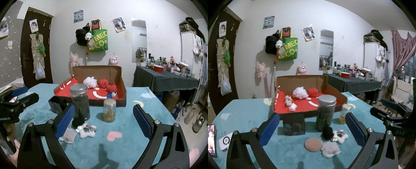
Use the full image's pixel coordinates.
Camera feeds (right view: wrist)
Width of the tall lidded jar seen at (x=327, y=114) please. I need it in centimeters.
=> about 5.1 cm
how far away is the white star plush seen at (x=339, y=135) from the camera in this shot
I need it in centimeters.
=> about 22.7 cm
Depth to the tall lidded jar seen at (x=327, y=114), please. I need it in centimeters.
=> about 23.3 cm
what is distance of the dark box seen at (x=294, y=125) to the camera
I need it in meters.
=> about 0.218 m
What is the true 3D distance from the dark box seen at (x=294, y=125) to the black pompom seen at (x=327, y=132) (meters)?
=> about 0.107 m
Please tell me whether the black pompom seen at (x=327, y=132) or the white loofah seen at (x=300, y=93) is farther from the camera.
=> the white loofah
